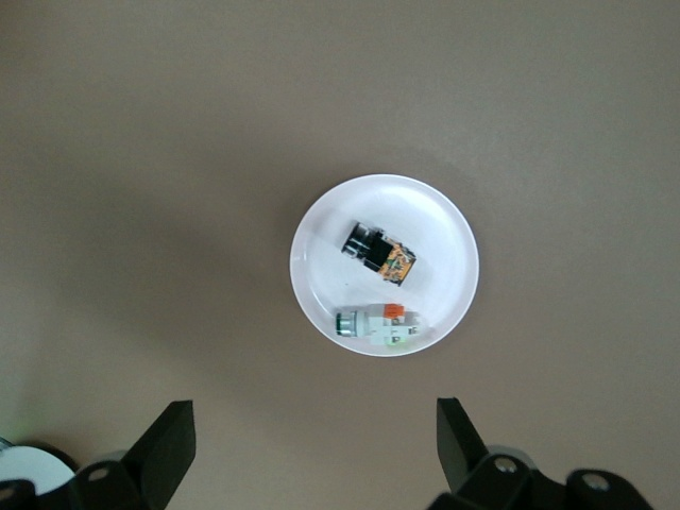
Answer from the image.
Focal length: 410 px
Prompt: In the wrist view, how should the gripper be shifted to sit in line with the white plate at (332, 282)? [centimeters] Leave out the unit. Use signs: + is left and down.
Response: (-0.2, -0.3)

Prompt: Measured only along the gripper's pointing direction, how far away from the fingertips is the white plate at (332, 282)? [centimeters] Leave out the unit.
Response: 26.6

